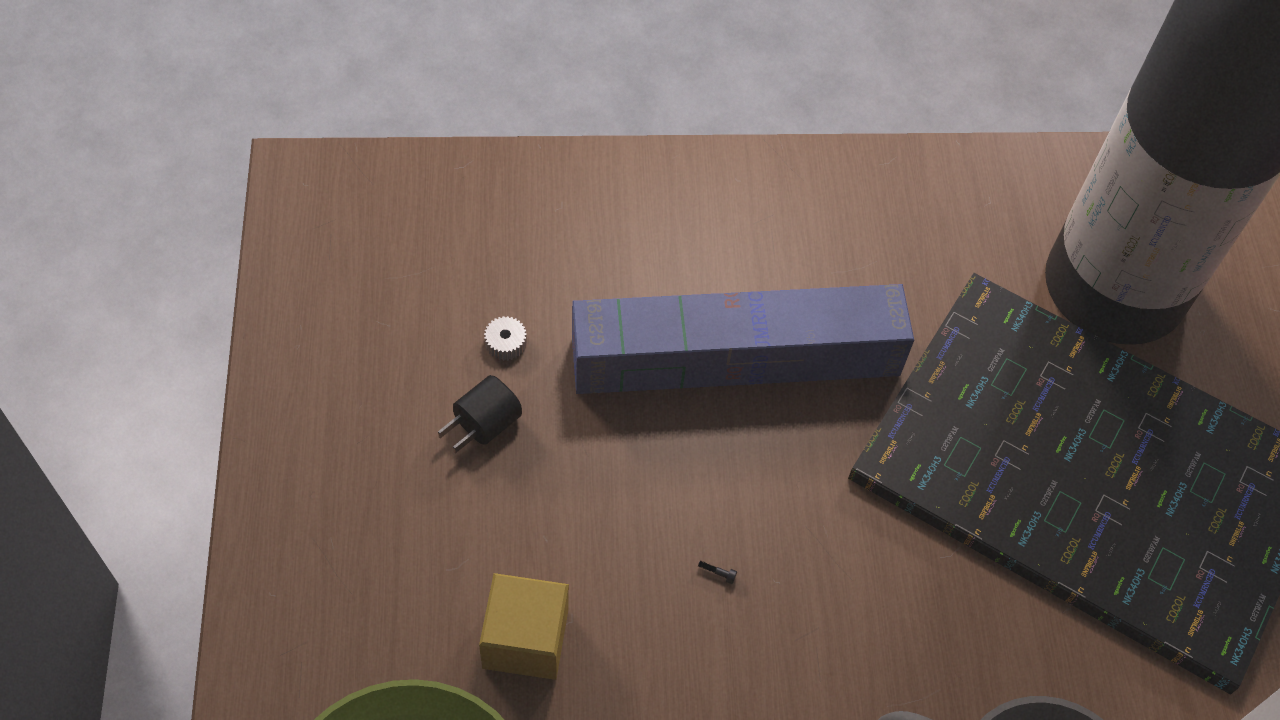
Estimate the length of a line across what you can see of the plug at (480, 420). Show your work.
True size ≈ 2.8 cm
Edge pixels: (462, 397), (494, 437)
Size in the image = sqrt((494 - 462)^2 + (437 - 397)^2) = 51 px
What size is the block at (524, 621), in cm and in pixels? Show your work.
True size ≈ 5.0 cm
Edge pixels: (516, 673), (531, 579)
Size in the image = sqrt((531 - 516)^2 + (673 - 579)^2) = 95 px
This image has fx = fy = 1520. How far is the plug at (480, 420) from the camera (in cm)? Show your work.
Depth = focal length * true size / size in the image = 1520 * 2.8 / 51 = 83.5 cm
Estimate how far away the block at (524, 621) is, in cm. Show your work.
Depth = focal length * true size / size in the image = 1520 * 5.0 / 95 = 80.0 cm
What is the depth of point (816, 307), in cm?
85.8
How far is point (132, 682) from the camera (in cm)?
154.4
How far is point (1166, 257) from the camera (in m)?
0.83
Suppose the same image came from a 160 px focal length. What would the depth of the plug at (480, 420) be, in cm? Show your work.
Depth = focal length * true size / size in the image = 160 * 2.8 / 51 = 8.8 cm
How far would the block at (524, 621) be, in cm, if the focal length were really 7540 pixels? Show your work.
Depth = focal length * true size / size in the image = 7540 * 5.0 / 95 = 396.8 cm
